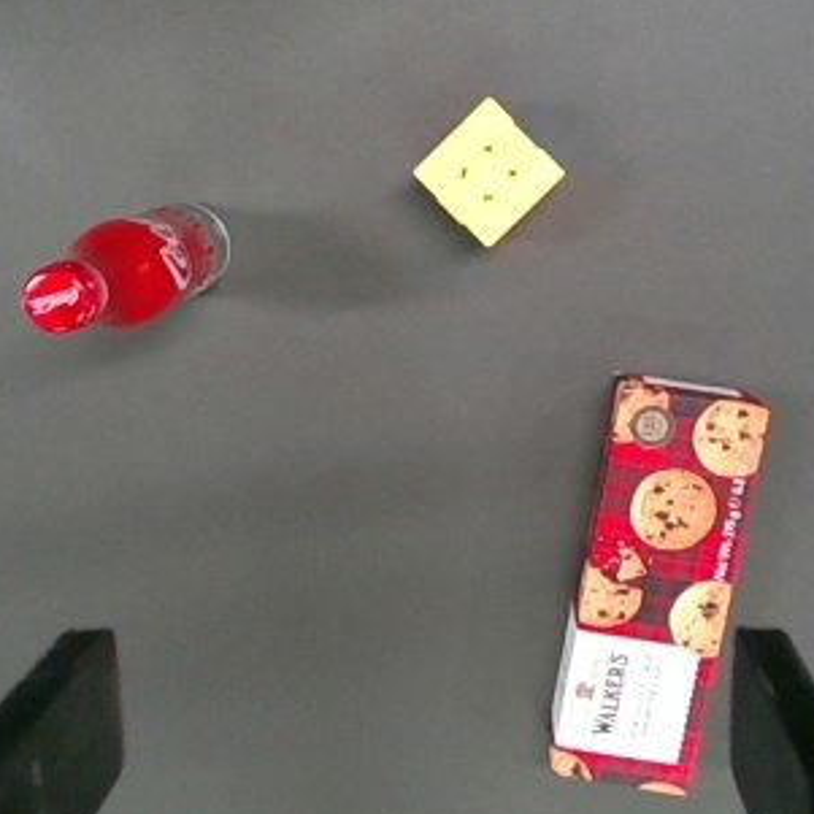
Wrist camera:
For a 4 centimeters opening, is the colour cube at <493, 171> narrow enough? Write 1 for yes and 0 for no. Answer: 0
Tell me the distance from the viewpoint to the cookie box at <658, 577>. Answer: around 59 centimeters
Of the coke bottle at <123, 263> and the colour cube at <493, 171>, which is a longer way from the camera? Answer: the colour cube
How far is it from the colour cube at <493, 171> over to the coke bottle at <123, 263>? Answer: around 19 centimeters
